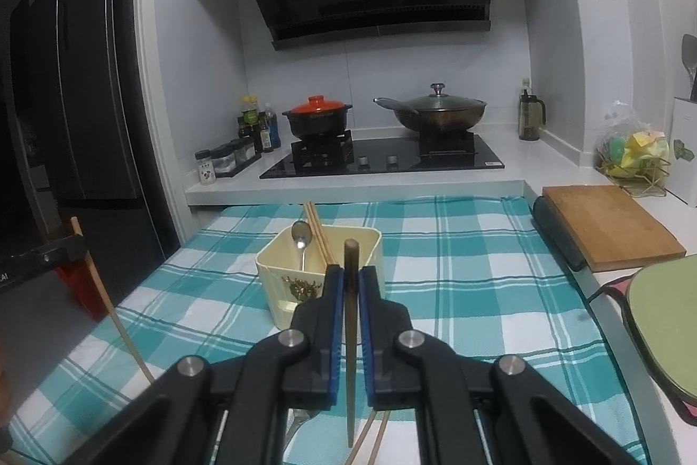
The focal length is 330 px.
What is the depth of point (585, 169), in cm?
77.2
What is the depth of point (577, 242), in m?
0.443
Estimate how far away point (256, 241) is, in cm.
74.8
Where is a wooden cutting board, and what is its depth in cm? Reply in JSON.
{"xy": [614, 233], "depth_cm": 42.2}
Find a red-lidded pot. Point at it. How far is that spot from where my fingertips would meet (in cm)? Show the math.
Where the fingertips would meet: at (351, 277), depth ≈ 12.9 cm
Red-lidded pot: at (320, 118), depth ≈ 107.6 cm
Forward = object depth - fingertip depth = 107.6 - 12.9 = 94.7 cm
Right of the fingertips ≈ -9.5 cm
Down from the fingertips ≈ -26.8 cm
Straight-line distance = √(forward² + right² + down²) = √(94.7² + (-9.5)² + (-26.8)²) = 98.9 cm
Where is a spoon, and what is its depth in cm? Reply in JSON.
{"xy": [302, 235], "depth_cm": 52.0}
